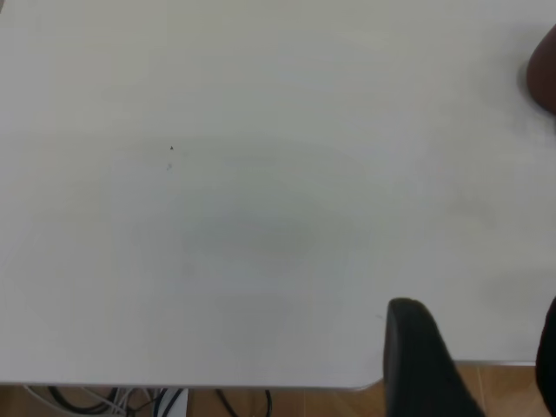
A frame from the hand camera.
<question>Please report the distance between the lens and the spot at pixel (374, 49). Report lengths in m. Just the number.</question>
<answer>0.610</answer>
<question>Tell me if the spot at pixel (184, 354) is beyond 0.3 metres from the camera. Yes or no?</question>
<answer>yes</answer>
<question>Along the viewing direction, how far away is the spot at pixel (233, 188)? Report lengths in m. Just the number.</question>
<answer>0.532</answer>
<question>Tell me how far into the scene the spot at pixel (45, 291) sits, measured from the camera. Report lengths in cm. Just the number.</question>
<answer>48.5</answer>
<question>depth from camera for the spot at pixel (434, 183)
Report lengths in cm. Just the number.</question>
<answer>54.0</answer>
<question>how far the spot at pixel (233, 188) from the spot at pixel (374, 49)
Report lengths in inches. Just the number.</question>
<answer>9.3</answer>
